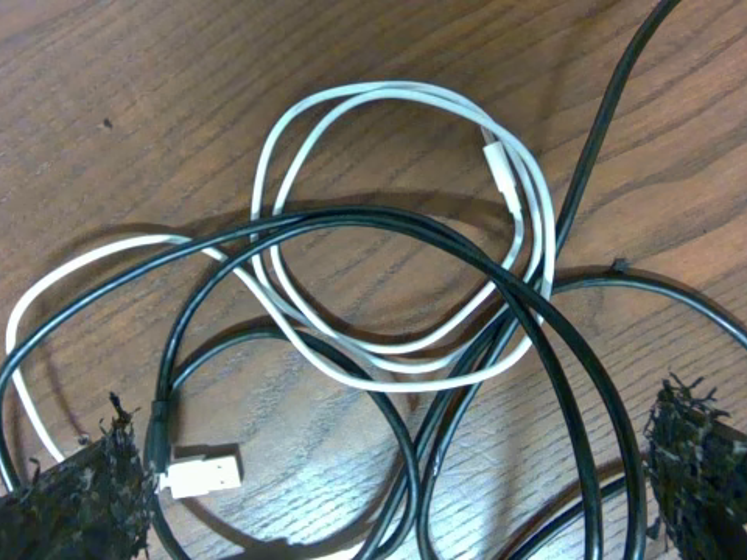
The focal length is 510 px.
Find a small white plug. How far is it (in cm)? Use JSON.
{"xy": [195, 475], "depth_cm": 19.3}
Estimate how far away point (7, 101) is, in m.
0.19
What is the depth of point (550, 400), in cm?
18.8
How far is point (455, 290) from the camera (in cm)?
18.6
